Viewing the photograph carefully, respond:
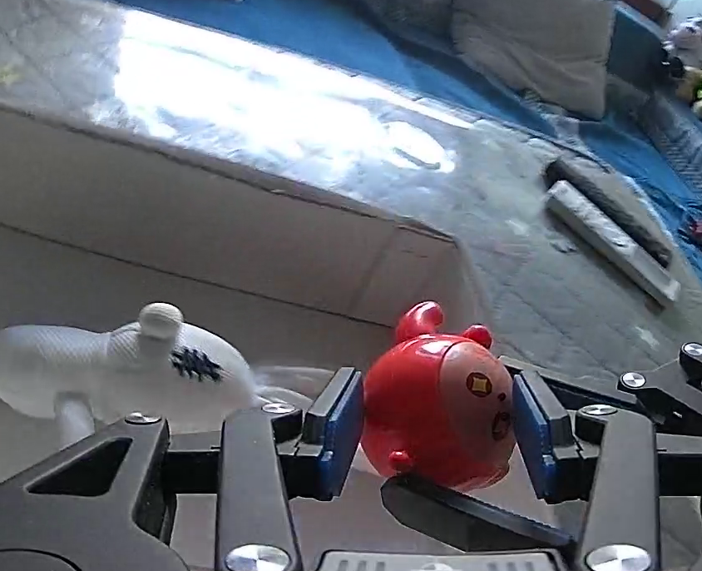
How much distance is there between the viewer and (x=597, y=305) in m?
0.468

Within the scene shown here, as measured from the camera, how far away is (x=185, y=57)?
1.452ft

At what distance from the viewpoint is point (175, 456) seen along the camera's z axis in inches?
3.78

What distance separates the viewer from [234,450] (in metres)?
0.092

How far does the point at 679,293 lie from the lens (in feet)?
1.834

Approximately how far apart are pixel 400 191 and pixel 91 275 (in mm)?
246

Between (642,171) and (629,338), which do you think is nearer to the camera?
(629,338)

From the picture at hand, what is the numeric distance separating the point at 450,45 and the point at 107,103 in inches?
62.72

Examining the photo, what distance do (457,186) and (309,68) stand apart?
168 mm

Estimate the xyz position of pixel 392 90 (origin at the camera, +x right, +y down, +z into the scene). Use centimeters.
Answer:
(3.7, -18.5, 56.6)

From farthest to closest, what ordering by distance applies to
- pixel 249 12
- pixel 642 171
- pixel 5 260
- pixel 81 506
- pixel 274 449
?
pixel 642 171
pixel 249 12
pixel 5 260
pixel 274 449
pixel 81 506

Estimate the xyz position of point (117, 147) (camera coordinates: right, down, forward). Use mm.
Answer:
(-102, -57, 248)

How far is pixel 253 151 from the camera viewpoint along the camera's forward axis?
0.401m

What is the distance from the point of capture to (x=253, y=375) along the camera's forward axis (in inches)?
9.74

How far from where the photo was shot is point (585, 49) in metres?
1.815

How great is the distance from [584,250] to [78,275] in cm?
42.0

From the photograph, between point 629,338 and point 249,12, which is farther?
point 249,12

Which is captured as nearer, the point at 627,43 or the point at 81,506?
the point at 81,506

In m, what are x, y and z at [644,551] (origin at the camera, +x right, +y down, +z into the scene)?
(0.032, 0.031, 0.061)

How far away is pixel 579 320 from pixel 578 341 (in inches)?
0.96

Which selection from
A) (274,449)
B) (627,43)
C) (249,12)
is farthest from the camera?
(627,43)

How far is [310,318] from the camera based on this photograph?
1.053ft

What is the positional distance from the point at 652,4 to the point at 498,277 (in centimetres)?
249.3
